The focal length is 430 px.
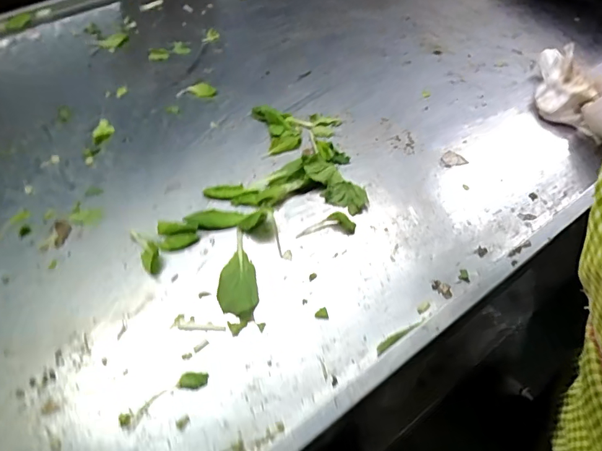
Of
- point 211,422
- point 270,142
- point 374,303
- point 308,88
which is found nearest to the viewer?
point 211,422

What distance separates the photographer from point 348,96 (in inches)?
28.14

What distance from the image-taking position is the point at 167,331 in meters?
0.462

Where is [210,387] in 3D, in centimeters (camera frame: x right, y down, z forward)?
(-8.6, 15.6, 41.8)

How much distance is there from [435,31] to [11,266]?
800 millimetres

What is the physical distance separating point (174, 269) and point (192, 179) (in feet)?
0.487

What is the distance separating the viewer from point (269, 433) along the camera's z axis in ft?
1.255

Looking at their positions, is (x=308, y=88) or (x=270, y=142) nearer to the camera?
(x=270, y=142)

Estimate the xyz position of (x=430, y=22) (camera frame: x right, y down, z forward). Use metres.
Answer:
(0.255, -0.401, 0.831)

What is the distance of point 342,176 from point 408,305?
0.674ft

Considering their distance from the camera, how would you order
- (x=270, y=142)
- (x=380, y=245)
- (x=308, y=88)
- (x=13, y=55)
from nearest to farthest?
(x=380, y=245), (x=270, y=142), (x=308, y=88), (x=13, y=55)

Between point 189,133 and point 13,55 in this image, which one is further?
point 13,55

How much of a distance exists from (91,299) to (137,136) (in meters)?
0.295

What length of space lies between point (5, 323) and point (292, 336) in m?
0.317

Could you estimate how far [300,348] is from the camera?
1.446 feet

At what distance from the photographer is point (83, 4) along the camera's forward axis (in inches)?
39.20

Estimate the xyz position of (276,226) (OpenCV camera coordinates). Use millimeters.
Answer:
(-30, 1, 533)

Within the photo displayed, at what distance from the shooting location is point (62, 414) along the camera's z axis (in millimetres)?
412

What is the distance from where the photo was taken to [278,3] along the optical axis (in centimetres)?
92.1

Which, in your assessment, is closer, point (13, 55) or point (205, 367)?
point (205, 367)

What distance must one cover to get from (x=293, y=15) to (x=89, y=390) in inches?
30.76

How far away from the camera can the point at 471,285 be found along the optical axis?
465mm

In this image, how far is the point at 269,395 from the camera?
415 millimetres
